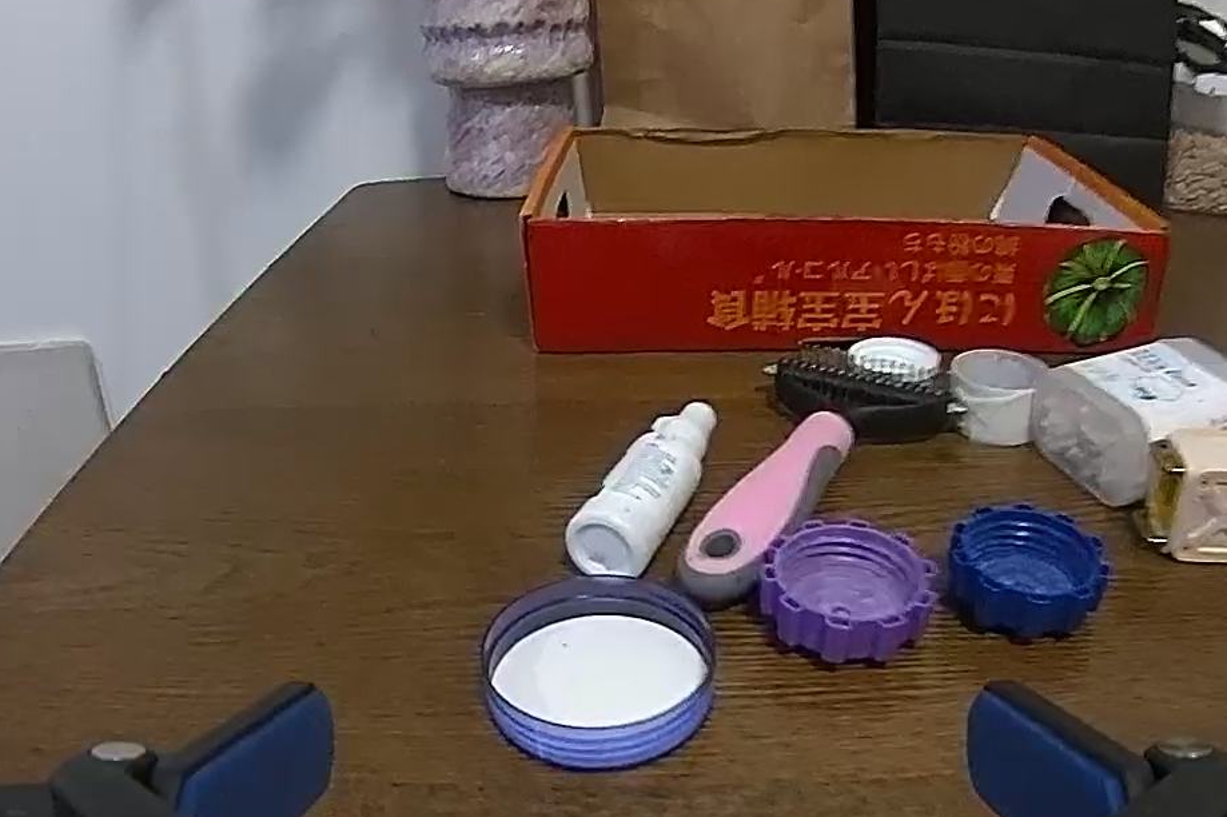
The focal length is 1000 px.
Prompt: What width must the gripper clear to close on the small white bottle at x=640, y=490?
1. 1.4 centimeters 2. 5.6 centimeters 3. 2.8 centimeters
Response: 3

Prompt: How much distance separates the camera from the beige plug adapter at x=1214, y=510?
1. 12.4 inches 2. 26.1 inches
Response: 1

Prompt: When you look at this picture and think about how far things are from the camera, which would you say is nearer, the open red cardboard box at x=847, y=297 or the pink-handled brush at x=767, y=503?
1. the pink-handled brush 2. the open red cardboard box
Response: 1

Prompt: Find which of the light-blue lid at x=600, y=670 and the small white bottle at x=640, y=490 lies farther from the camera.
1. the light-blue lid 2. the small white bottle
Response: 2

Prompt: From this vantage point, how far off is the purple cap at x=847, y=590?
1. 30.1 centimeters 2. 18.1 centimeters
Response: 1

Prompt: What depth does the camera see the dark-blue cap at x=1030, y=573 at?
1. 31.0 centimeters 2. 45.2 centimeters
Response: 1

